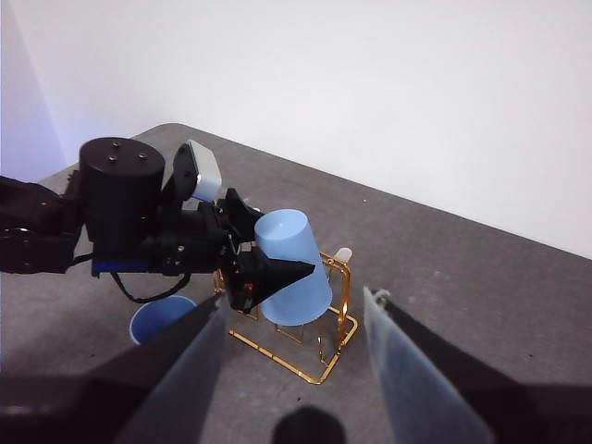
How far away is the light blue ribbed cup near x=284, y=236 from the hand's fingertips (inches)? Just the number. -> 10.6
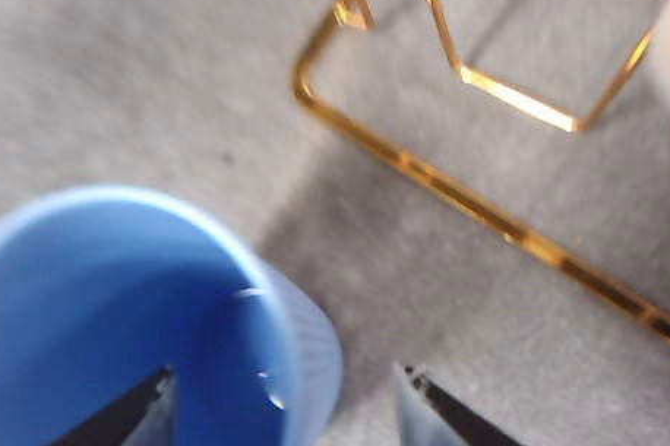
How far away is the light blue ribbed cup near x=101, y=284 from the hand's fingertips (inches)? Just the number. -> 3.1
